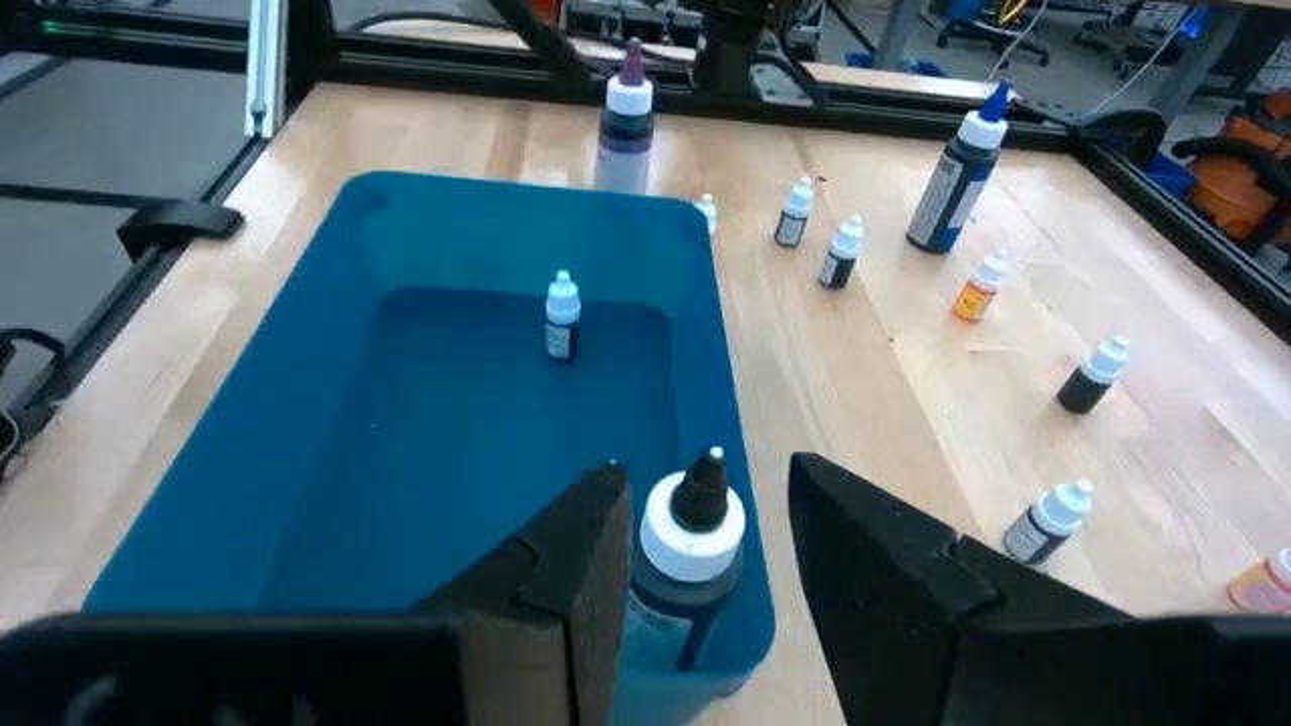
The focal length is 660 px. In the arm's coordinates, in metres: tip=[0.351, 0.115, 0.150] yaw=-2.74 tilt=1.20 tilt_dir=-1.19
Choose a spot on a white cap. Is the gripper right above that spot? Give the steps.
White cap: at (561, 291)
Spot straight below the gripper: (663, 701)
Gap right in the picture ≈ -0.048 m
Gap up in the picture ≈ 0.194 m
Picture right, in the arm's axes = (cos(yaw), sin(yaw)) = (cos(-2.74), sin(-2.74)) = (-0.920, -0.391)
Picture up, in the arm's axes = (-sin(yaw), cos(yaw)) = (0.391, -0.920)
Move = gap right × picture right + gap up × picture up = -0.048 × (-0.920, -0.391) + 0.194 × (0.391, -0.920) = (0.120, -0.160) m
Target = tip + move = (0.351, 0.115) + (0.120, -0.160) = (0.471, -0.045) m
Length of the move = √(0.120² + (-0.160)²) = 0.200 m
Lined up (within 0.02 m)? 0.200 ≥ 0.02, so no
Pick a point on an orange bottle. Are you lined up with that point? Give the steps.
Orange bottle: at (979, 291)
Spot straight below the gripper: (663, 701)
Gap right in the picture ≈ 0.205 m
Gap up in the picture ≈ 0.271 m
Picture right, in the arm's axes = (cos(yaw), sin(yaw)) = (cos(-2.74), sin(-2.74)) = (-0.920, -0.391)
Picture up, in the arm's axes = (-sin(yaw), cos(yaw)) = (0.391, -0.920)
Move = gap right × picture right + gap up × picture up = 0.205 × (-0.920, -0.391) + 0.271 × (0.391, -0.920) = (-0.083, -0.329) m
Target = tip + move = (0.351, 0.115) + (-0.083, -0.329) = (0.268, -0.214) m
Length of the move = √((-0.083)² + (-0.329)²) = 0.339 m
Lined up (within 0.02 m)? 0.339 ≥ 0.02, so no
